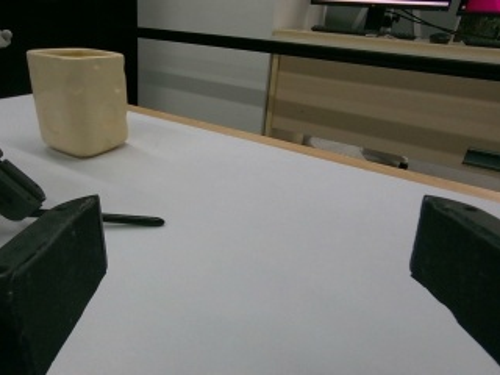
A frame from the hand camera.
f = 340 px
<question>To slide the cup to the nearest side edge of the photo, which way should it move, left or right?
(a) left
(b) right</question>
<answer>(a) left</answer>
<question>Should a planner that only sees the right half of the picture be able to grasp the cup?
(a) yes
(b) no</question>
<answer>(b) no</answer>
